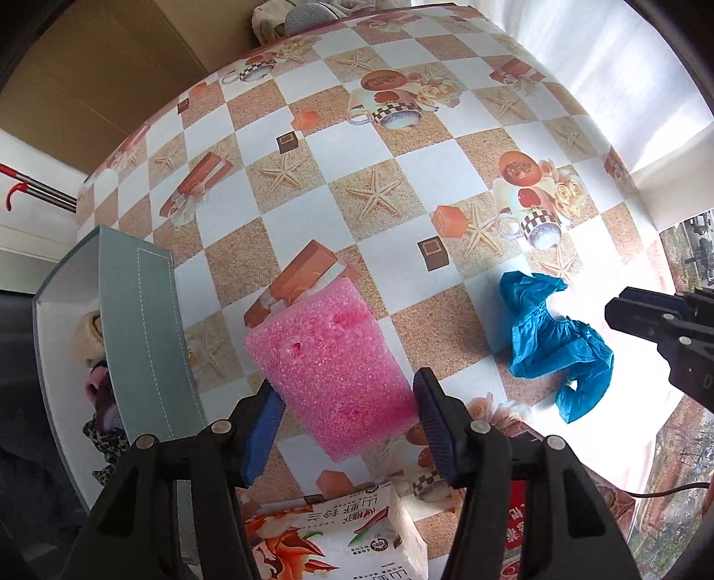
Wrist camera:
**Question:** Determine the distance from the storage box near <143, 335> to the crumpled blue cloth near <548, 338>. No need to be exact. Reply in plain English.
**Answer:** Just about 0.33 metres.

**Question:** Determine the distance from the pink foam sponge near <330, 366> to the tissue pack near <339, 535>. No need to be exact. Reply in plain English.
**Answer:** Just about 0.15 metres.

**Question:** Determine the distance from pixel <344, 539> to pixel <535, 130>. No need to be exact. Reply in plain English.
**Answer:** Just about 0.42 metres.

